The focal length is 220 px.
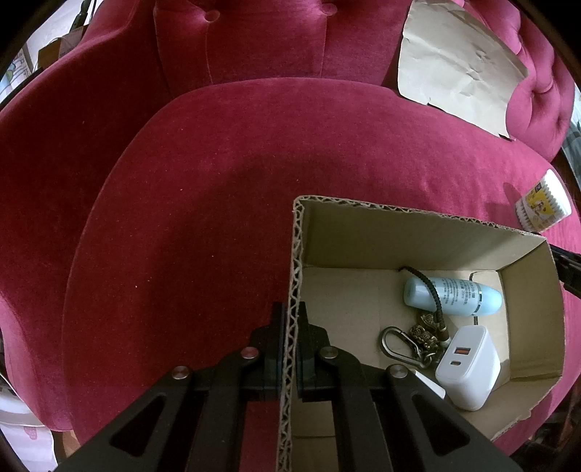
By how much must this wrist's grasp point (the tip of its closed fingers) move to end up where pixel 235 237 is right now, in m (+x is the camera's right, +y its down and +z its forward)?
(-0.035, -0.044, 0.023)

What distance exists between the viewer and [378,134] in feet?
0.673

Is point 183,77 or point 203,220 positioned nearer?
point 203,220

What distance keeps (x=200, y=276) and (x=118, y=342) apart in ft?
0.280

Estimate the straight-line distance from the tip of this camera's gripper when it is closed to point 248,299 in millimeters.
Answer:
24

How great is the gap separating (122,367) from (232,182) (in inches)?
6.73

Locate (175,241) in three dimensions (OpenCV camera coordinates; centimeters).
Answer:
(-8.3, -0.7, 15.3)

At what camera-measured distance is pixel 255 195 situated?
16.9 centimetres

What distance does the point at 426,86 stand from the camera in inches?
9.21

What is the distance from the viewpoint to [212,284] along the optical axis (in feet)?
0.457

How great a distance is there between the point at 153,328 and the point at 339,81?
1.269ft

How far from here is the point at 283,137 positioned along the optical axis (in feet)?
0.658

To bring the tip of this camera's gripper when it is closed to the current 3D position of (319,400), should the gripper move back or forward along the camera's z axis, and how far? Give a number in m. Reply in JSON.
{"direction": "back", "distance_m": 0.065}

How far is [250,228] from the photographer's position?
15.7 cm

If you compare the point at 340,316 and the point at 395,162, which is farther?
the point at 395,162

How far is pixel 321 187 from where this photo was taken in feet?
0.566

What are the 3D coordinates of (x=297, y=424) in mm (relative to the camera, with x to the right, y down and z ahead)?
(6, 101, 102)

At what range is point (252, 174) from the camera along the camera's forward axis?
7.04 inches

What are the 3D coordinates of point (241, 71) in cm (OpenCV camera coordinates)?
(-7.5, -29.5, 27.6)

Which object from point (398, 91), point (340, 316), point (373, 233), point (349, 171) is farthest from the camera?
point (398, 91)

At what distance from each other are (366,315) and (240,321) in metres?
0.078

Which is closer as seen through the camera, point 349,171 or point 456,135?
point 349,171

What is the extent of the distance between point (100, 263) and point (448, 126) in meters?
0.450

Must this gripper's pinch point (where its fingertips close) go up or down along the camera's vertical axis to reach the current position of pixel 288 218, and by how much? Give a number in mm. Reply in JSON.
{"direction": "up", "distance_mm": 58}

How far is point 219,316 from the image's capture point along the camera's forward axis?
0.427ft

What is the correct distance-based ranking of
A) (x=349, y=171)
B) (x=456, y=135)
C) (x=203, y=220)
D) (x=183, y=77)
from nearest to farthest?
(x=203, y=220) → (x=349, y=171) → (x=456, y=135) → (x=183, y=77)

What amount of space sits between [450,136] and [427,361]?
0.283m
